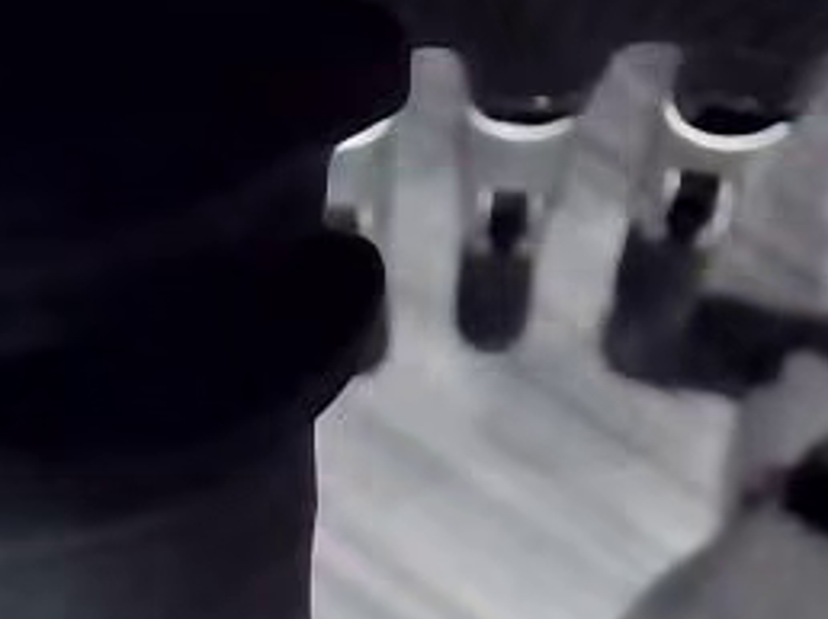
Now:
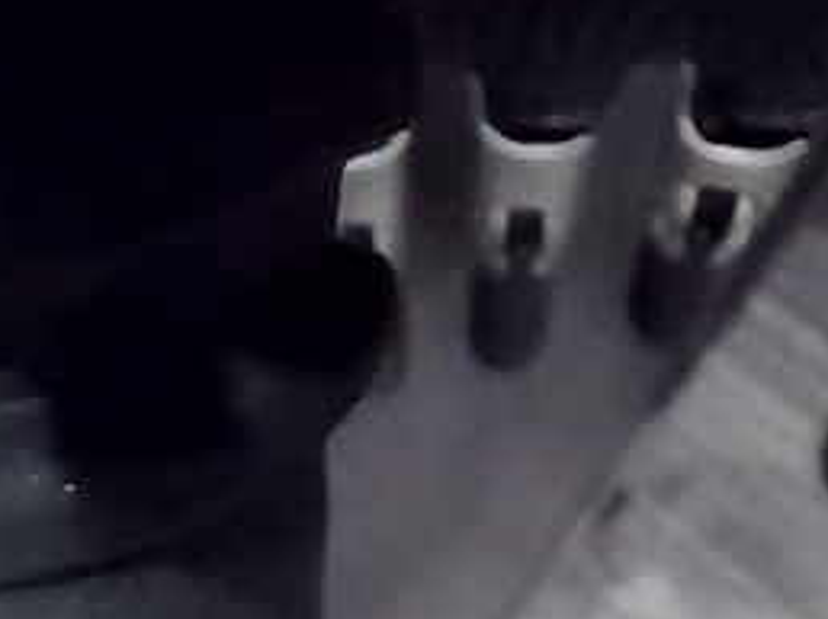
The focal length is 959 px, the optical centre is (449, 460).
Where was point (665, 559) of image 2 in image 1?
hidden
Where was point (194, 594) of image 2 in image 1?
on the gripper
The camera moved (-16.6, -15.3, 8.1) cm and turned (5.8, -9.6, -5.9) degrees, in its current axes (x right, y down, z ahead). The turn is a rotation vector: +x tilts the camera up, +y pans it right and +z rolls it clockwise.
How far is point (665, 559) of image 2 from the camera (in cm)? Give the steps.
In image 1: hidden, so can't triangulate
Estimated depth ~ 68.4 cm
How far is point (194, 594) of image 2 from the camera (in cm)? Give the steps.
In image 1: it moves with the camera, so can't triangulate
Estimated depth ~ 6.0 cm
